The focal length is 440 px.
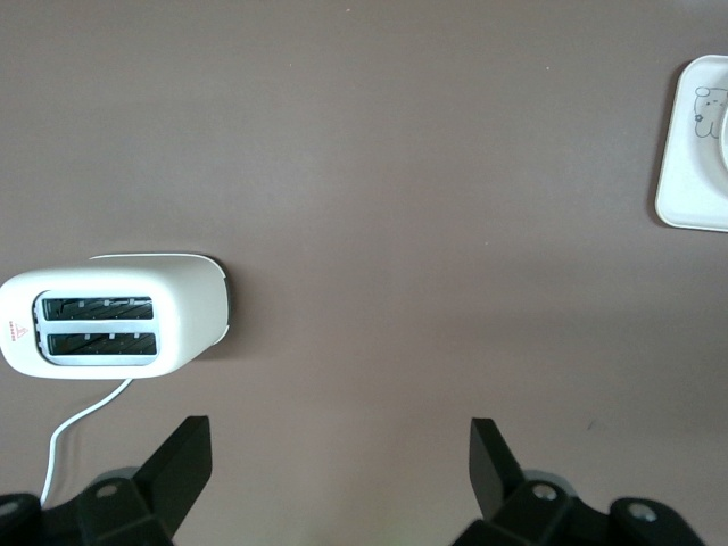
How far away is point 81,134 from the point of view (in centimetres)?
62.0

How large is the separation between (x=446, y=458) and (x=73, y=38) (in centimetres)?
80.5

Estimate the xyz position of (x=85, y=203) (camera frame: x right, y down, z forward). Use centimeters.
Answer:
(-40.8, -10.9, 63.4)

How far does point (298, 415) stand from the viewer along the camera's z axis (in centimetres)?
67.1

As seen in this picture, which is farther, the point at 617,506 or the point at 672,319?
the point at 672,319

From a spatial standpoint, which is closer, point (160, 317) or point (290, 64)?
point (160, 317)

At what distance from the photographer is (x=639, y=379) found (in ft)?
2.107

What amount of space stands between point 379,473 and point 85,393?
1.546 feet

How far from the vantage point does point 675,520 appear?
0.310 ft

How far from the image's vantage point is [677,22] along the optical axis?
0.569 metres

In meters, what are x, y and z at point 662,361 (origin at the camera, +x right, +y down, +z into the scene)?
(0.430, 0.121, 0.637)

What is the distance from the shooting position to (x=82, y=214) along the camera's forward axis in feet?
2.088

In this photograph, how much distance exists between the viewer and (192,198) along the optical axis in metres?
0.627

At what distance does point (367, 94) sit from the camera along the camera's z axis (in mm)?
597

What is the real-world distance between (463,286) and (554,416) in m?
0.243

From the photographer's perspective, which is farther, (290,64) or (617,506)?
(290,64)

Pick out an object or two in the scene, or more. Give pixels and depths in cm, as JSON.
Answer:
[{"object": "tray", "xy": [695, 159], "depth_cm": 58.8}, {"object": "white toaster", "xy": [114, 319], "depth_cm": 51.1}]

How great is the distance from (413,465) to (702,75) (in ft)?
2.199
